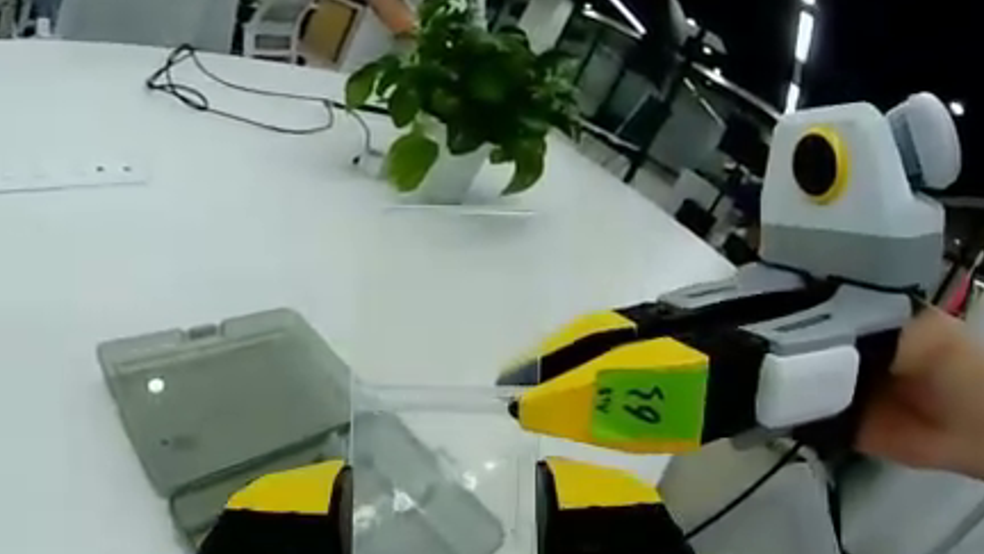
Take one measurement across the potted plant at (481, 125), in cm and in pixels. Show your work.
Real size ≈ 27.2 cm
Edge pixels: (408, 52), (537, 180)
Size in the image = sqrt((537 - 408)^2 + (180 - 52)^2) = 182 px
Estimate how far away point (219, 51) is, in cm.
105.0
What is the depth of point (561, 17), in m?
5.04
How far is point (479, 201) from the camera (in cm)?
85.2
